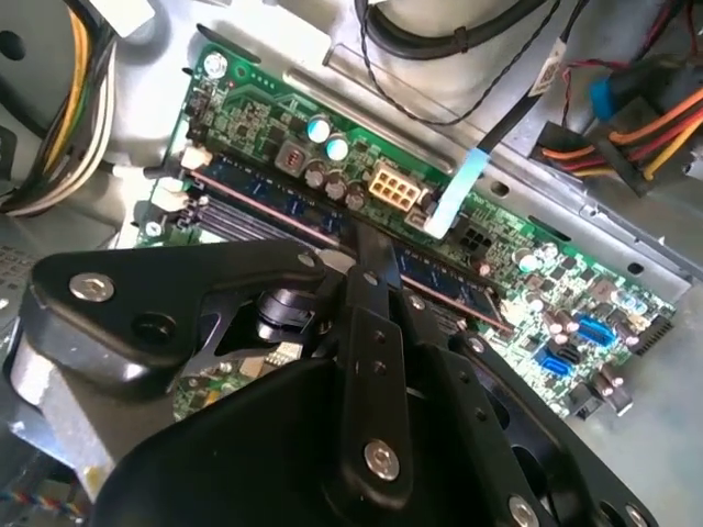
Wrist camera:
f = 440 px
1. Tell me the distance between the camera and the ram located at (269, 199). (in inches)
Maybe 6.2 inches.
2. How long would a straight line from the ram located at (269, 199) to the spot at (261, 391) be, in inches?
It comes to 3.7 inches.
3. Range to the spot at (455, 422), in inches?
Depth: 3.1 inches.
4. dist the spot at (92, 276) to the spot at (352, 438), in inches?
They're about 2.0 inches apart.
5. Which has the larger depth value, the spot at (214, 449) or the spot at (221, 307)?
The spot at (221, 307), I'd say.
